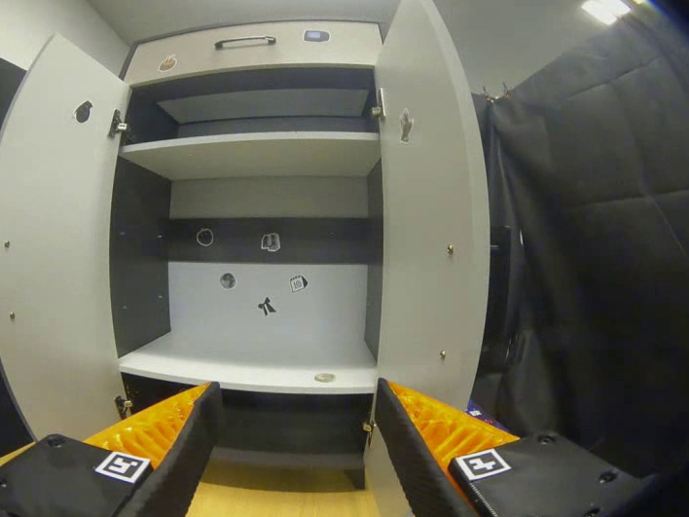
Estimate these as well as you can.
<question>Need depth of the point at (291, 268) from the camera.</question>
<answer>17.3 inches</answer>
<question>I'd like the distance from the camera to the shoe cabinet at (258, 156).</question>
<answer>13.1 inches</answer>
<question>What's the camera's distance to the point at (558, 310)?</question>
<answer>18.5 inches</answer>
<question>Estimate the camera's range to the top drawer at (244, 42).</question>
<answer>10.5 inches</answer>
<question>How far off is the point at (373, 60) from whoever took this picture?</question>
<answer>11.1 inches</answer>
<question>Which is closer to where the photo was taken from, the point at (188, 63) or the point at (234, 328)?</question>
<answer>the point at (188, 63)</answer>
